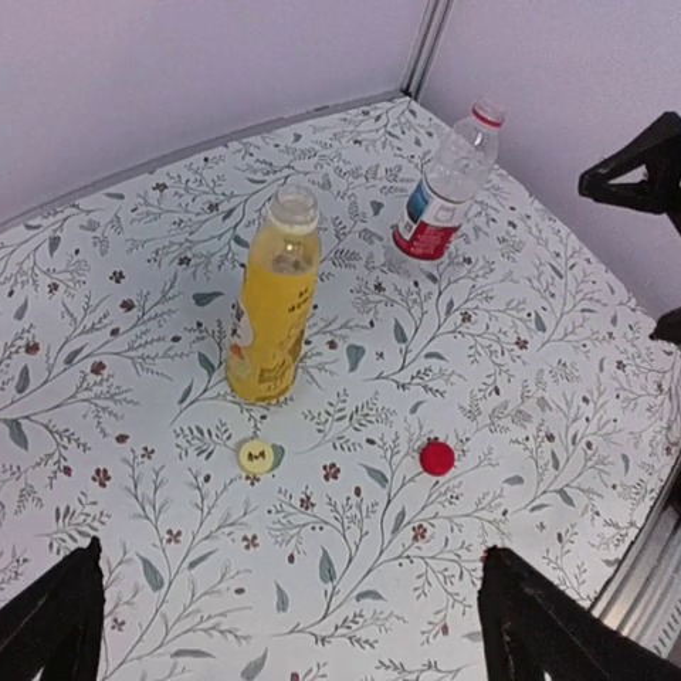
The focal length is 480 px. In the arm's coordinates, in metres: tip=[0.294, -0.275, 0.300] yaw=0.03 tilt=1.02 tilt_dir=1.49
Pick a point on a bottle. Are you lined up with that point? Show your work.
Bottle: pixel (271, 308)
Spot straight below the gripper: (229, 601)
Error right in the image ≈ 0.012 m
Error up in the image ≈ 0.178 m
Image right, in the arm's axes = (cos(yaw), sin(yaw)) = (cos(0.03), sin(0.03)) = (1.000, 0.030)
Image up, in the arm's axes = (-sin(yaw), cos(yaw)) = (-0.030, 1.000)
Move = error right × image right + error up × image up = 0.012 × (1.000, 0.030) + 0.178 × (-0.030, 1.000) = (0.007, 0.178) m
Target = tip + move = (0.294, -0.275) + (0.007, 0.178) = (0.301, -0.097) m
Distance to move = √(0.007² + 0.178²) = 0.178 m
Lined up (within 0.02 m)? 0.178 ≥ 0.02, so no
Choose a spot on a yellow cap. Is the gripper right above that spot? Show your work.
Yellow cap: pixel (256, 454)
Spot straight below the gripper: (229, 601)
Error right in the image ≈ 0.018 m
Error up in the image ≈ 0.123 m
Image right, in the arm's axes = (cos(yaw), sin(yaw)) = (cos(0.03), sin(0.03)) = (1.000, 0.030)
Image up, in the arm's axes = (-sin(yaw), cos(yaw)) = (-0.030, 1.000)
Move = error right × image right + error up × image up = 0.018 × (1.000, 0.030) + 0.123 × (-0.030, 1.000) = (0.014, 0.124) m
Target = tip + move = (0.294, -0.275) + (0.014, 0.124) = (0.308, -0.151) m
Distance to move = √(0.014² + 0.124²) = 0.125 m
Lined up (within 0.02 m)? 0.125 ≥ 0.02, so no
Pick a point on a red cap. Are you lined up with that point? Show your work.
Red cap: pixel (439, 457)
Spot straight below the gripper: (229, 601)
Error right in the image ≈ 0.185 m
Error up in the image ≈ 0.125 m
Image right, in the arm's axes = (cos(yaw), sin(yaw)) = (cos(0.03), sin(0.03)) = (1.000, 0.030)
Image up, in the arm's axes = (-sin(yaw), cos(yaw)) = (-0.030, 1.000)
Move = error right × image right + error up × image up = 0.185 × (1.000, 0.030) + 0.125 × (-0.030, 1.000) = (0.181, 0.131) m
Target = tip + move = (0.294, -0.275) + (0.181, 0.131) = (0.475, -0.144) m
Distance to move = √(0.181² + 0.131²) = 0.223 m
Lined up (within 0.02 m)? 0.223 ≥ 0.02, so no
